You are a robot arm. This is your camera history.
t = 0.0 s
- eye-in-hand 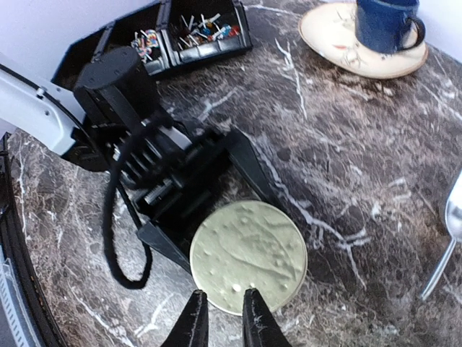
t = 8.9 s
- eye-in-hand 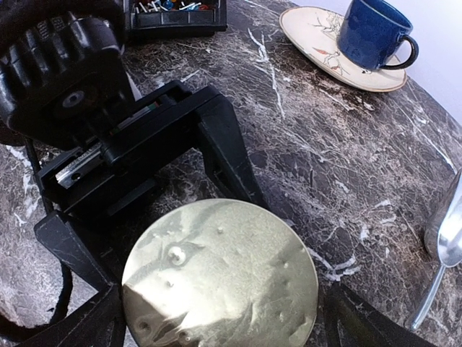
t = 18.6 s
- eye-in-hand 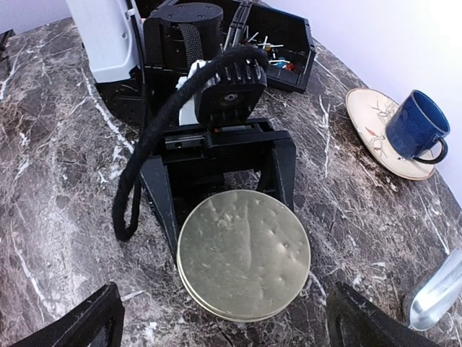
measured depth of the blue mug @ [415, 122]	0.282 metres.
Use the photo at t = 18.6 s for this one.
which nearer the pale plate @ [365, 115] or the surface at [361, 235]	The surface at [361, 235].
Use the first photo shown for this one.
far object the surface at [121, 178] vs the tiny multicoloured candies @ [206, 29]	The tiny multicoloured candies @ [206, 29].
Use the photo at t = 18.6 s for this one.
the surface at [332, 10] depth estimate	0.472 metres.
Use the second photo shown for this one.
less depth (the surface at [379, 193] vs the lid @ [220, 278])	The lid @ [220, 278].
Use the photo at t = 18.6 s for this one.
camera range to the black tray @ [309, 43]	0.326 metres.
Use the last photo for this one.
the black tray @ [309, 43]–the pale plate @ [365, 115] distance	0.156 metres.
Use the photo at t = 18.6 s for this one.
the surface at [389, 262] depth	0.245 metres.
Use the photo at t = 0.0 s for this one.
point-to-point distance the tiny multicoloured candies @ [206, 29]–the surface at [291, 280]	0.416 metres.
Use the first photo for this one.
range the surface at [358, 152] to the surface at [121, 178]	0.236 metres.
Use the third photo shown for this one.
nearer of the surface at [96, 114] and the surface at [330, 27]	The surface at [96, 114].
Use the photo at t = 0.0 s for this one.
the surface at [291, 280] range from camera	0.148 metres.
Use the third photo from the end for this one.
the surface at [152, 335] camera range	0.215 metres.
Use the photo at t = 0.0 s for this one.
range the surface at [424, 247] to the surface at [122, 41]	0.572 metres.
